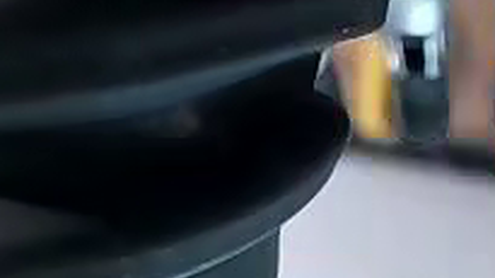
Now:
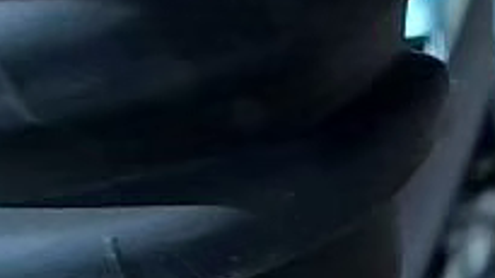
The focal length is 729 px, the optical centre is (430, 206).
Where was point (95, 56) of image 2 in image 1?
on the gripper
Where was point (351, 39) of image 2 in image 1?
on the gripper
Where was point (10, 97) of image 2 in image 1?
on the gripper
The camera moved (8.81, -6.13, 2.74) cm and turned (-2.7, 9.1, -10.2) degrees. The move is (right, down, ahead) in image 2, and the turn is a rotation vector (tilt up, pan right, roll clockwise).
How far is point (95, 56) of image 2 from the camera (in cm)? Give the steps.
Match in image 1: it moves with the camera, so can't triangulate
Depth by eye ~ 5.1 cm
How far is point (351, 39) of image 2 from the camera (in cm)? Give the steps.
Match in image 1: it moves with the camera, so can't triangulate
Depth by eye ~ 6.0 cm
